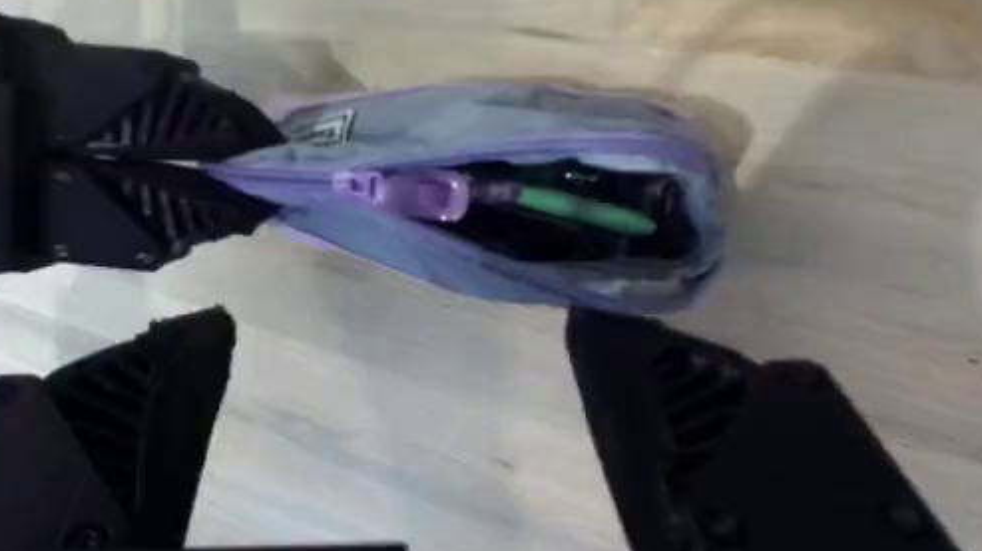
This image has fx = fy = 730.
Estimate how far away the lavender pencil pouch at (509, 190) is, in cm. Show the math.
Real span ≈ 19.1 cm
Edges: (222, 164), (722, 211)
Span in the image = √((722 − 222)² + (211 − 164)²) = 502 px
Distance = focal length × real span / span in the image = 730 × 19.1 / 502 = 27.8 cm
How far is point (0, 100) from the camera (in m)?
0.275
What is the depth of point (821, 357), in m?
0.296
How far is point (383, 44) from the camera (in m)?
0.353
